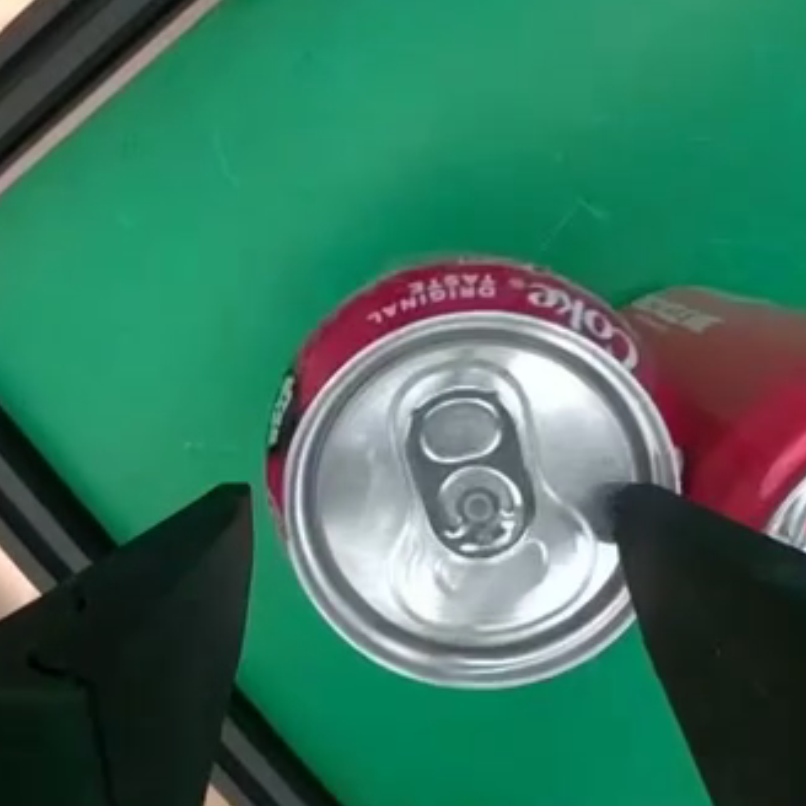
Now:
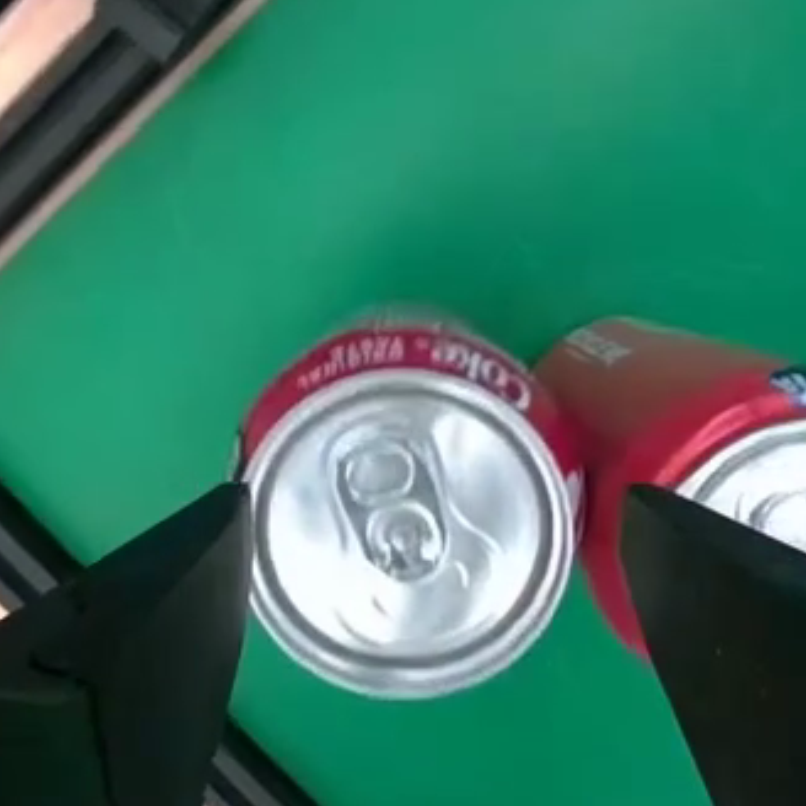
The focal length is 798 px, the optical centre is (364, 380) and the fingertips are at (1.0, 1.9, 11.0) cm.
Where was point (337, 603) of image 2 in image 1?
[396, 579]
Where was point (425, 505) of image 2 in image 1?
[509, 471]
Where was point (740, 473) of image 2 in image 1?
out of view
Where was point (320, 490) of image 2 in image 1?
[386, 446]
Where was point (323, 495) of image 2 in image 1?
[388, 452]
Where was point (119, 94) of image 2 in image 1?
out of view
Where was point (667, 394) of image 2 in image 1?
[780, 370]
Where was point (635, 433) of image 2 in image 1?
[741, 412]
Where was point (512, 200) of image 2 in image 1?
[578, 151]
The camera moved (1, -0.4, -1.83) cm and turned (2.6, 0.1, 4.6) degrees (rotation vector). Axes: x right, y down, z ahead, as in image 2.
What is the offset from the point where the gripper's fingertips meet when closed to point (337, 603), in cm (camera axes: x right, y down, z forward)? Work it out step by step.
In image 1: (396, 579)
Lens distortion: small
Corrected for the turn = (396, 579) rotated by (-2.6, -0.1, -4.6) degrees = (413, 615)
Disparity in x = 413 - 337 = 76 px
Pixels from centre = 413 - 364 = 49 px
Depth = (focal length * move right - pixels from centre * move ahead) / disparity = (798 * 1 - 49 * (-1.83)) / 76 = (798 - (-89.67)) / 76 = 887.67 / 76 = 11.7 cm
Right of the camera = (x - centre x) * depth / focal length = (337 - 364) * 11.7 / 798 = -0.4 cm
Down from the camera = (y - centre y) * depth / focal length = (603 - 380) * 11.7 / 798 = 3.3 cm
Offset = (right, down, depth) - fingertips = (-0.4, 3.3, 11.7) - (1.0, 1.9, 11.0) = (-1.4, 1.4, 0.7) cm
If I closed now, would that point be between the fingertips? maybe
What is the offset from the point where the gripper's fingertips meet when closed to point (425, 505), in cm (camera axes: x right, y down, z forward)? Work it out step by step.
In image 1: (509, 471)
Lens distortion: small
Corrected for the turn = (509, 471) rotated by (-2.6, -0.1, -4.6) degrees = (517, 496)
Disparity in x = 517 - 425 = 92 px
Pixels from centre = 517 - 364 = 153 px
Depth = (focal length * move right - pixels from centre * move ahead) / disparity = (798 * 1 - 153 * (-1.83)) / 92 = (798 - (-279.99)) / 92 = 1077.99 / 92 = 11.7 cm
Right of the camera = (x - centre x) * depth / focal length = (425 - 364) * 11.7 / 798 = 0.9 cm
Down from the camera = (y - centre y) * depth / focal length = (505 - 380) * 11.7 / 798 = 1.8 cm
Offset = (right, down, depth) - fingertips = (0.9, 1.8, 11.7) - (1.0, 1.9, 11.0) = (-0.1, -0.1, 0.7) cm
If I closed now, would that point be between the fingertips? maybe
